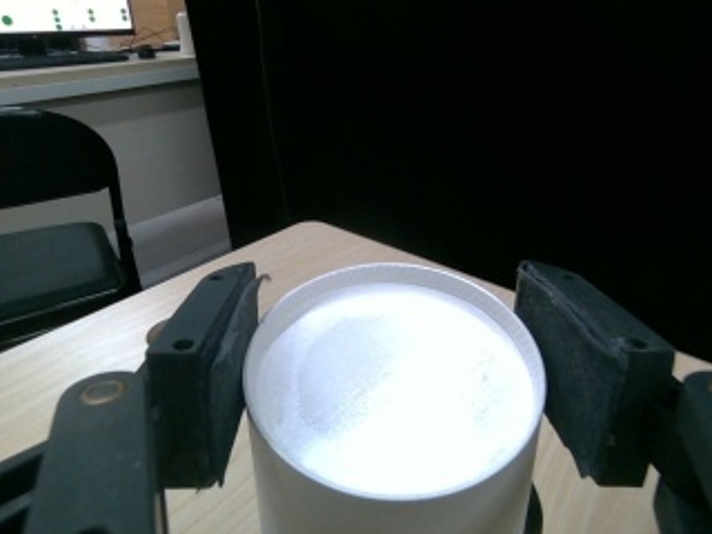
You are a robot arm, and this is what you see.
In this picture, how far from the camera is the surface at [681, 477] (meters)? 0.065 meters or so.
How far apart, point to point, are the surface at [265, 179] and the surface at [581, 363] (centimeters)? It comes to 145.2 centimeters.
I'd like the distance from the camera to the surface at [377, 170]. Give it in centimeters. 131.9 centimeters, roughly.
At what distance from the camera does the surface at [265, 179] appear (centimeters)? It's roughly 146.9 centimeters from the lens.
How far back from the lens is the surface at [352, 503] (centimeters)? 6.7 centimeters, roughly.
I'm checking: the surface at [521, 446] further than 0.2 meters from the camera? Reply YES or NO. NO
